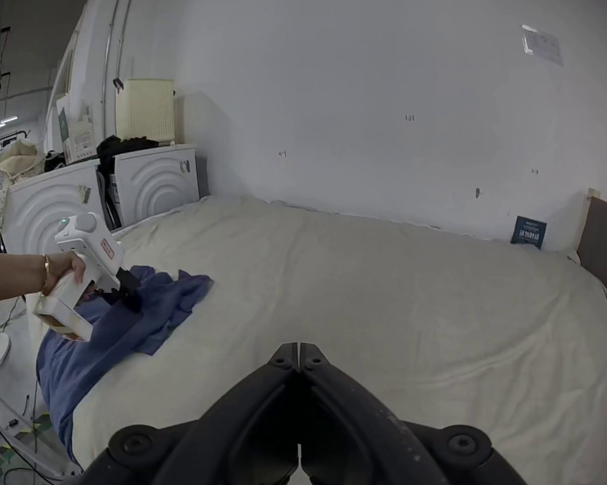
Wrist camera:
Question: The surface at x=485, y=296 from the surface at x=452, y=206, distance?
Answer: 588 mm

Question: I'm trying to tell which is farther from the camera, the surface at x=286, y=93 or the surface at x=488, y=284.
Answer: The surface at x=286, y=93

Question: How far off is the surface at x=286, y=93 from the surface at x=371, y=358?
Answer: 1221 mm

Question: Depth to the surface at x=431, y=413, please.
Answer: 225 mm

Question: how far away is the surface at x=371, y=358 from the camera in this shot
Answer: 322 mm

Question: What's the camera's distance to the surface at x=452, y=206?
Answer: 897 mm

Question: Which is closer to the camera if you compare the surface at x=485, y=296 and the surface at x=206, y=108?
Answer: The surface at x=485, y=296

